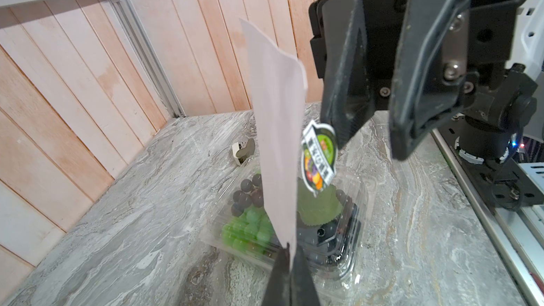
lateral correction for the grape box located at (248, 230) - left
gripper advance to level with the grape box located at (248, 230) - 0.153 m
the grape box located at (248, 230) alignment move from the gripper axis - left: 0.055 m / down: 0.167 m
